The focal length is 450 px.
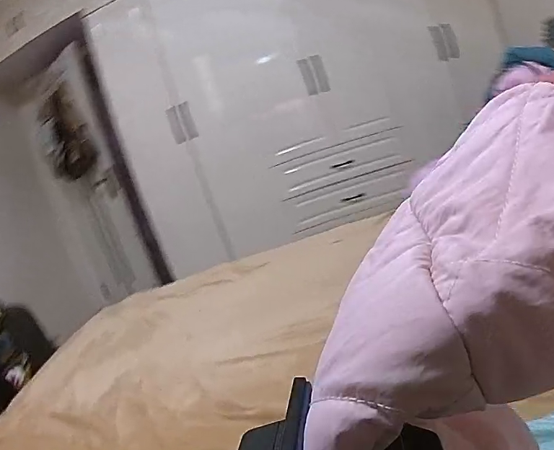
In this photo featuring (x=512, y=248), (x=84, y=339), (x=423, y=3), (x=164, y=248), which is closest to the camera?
(x=512, y=248)

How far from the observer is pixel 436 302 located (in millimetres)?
81

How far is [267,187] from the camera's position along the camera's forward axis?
8.397 feet

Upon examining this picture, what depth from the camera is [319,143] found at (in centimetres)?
249.1

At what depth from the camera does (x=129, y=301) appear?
1.726 meters

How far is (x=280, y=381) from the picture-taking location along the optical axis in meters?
0.728

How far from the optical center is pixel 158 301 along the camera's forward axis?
60.37 inches

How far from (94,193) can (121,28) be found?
1162 mm

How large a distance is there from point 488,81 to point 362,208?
3.615 feet

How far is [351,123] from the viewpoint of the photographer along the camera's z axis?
96.84 inches

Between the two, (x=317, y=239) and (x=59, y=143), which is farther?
(x=59, y=143)

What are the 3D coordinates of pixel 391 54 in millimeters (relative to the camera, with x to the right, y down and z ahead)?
(620, -996, 2358)

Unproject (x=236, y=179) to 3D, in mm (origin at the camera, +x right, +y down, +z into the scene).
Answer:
(-233, -262, 2559)

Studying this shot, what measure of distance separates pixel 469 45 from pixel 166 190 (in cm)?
198.5

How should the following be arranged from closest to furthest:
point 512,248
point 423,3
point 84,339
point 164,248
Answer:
1. point 512,248
2. point 84,339
3. point 423,3
4. point 164,248

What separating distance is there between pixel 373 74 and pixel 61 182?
238.5 cm

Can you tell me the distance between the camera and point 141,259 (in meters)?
2.975

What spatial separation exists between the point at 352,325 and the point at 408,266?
0.059ft

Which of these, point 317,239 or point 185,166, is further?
point 185,166

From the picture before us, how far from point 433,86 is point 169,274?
6.423 ft

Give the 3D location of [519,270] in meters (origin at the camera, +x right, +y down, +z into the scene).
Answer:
(0.046, 0.008, 0.075)

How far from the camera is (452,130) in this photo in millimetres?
2427

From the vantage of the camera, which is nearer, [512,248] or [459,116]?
[512,248]
